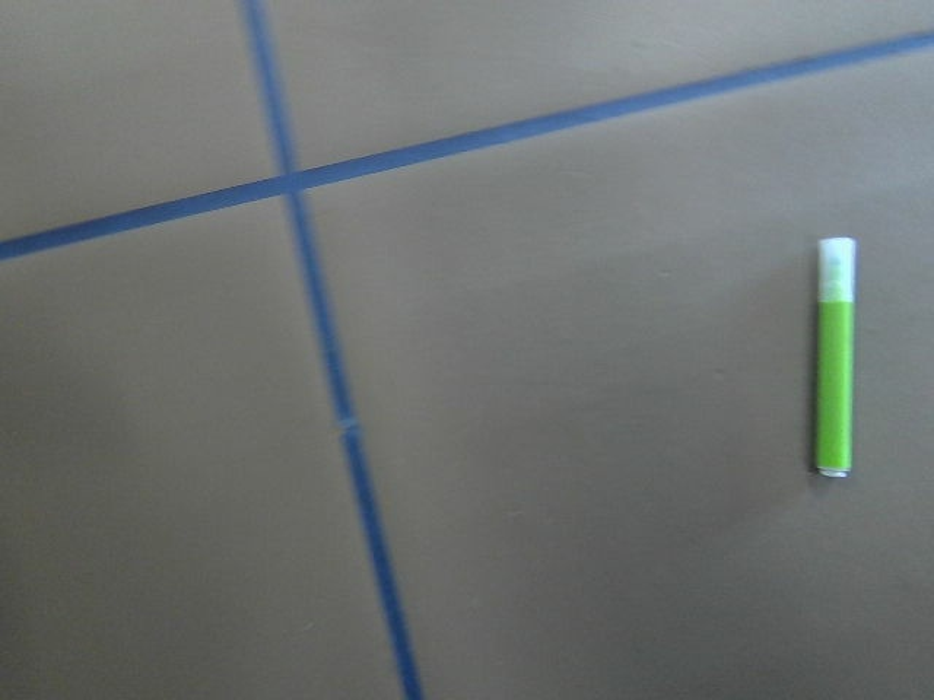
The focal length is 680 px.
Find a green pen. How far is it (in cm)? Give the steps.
Pixel: (835, 356)
Endpoints: (832, 476), (838, 238)
Size in pixels = sqrt((838 - 832)^2 + (476 - 238)^2) = 238 px
True size ≈ 13.5 cm
Depth = focal length * true size / size in pixels = 680 * 13.5 / 238 = 38.6 cm
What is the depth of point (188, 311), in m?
0.36
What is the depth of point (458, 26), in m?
0.38
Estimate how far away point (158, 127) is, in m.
0.36
